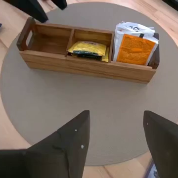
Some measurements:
Give the distance from the end effector fingertips to the flat yellow packet at pixel (88, 49). Use inches. A rough figure will do.
8 inches.
Tell me whether the brown wooden three-compartment tray at pixel (87, 67) sits left of the fingers. (Y/N)
Y
What distance along the pointing axis separates the jaws from the brown wooden three-compartment tray at pixel (87, 67)? Use inches. A rough figure will do.
It's 7 inches.
